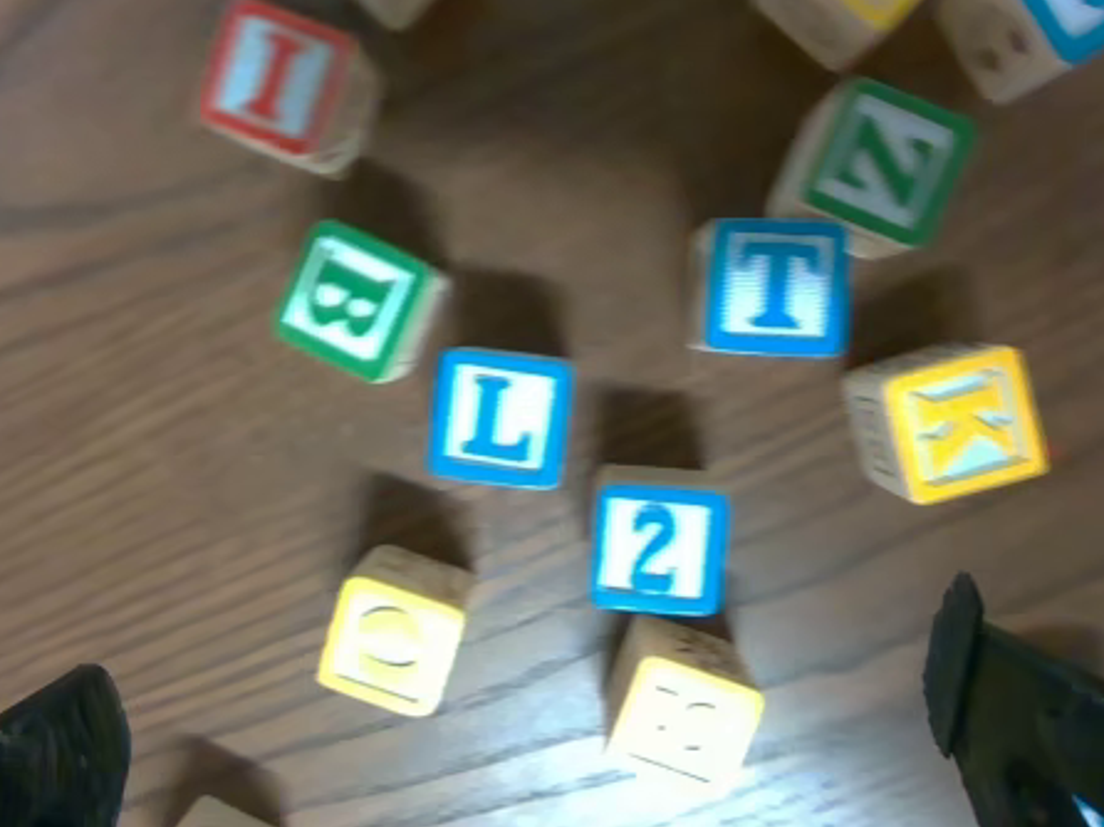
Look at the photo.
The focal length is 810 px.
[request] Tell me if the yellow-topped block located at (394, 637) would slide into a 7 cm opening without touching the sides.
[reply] Yes.
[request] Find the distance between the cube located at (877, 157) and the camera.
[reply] 17.5 cm.
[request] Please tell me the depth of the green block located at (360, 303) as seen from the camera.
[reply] 18.6 cm from the camera.
